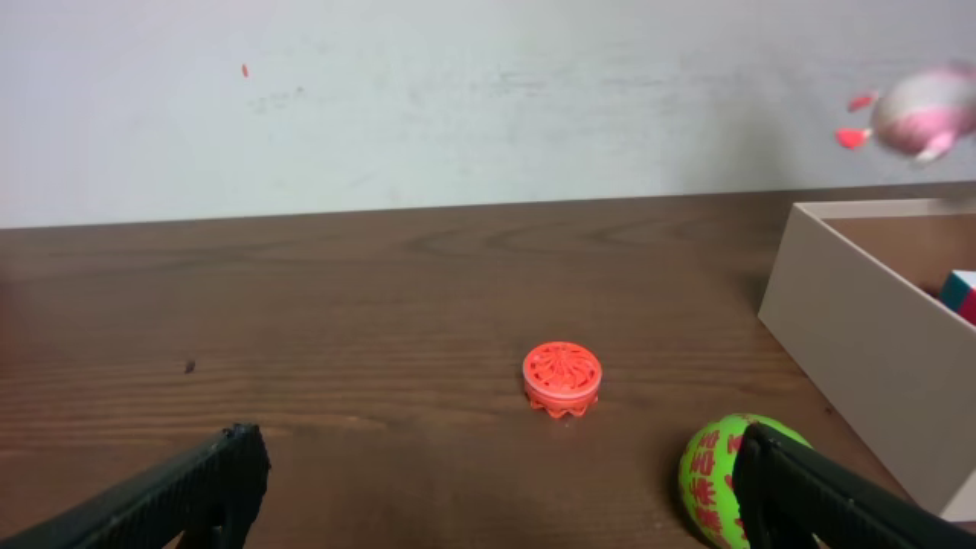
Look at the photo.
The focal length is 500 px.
Relative to where the orange disc is in the frame, is the green ball up or down?
down
The green ball is the destination. Which way should the orange disc be pushed: left or right?
right
In terms of width, is the orange disc larger than 2.2cm?
yes
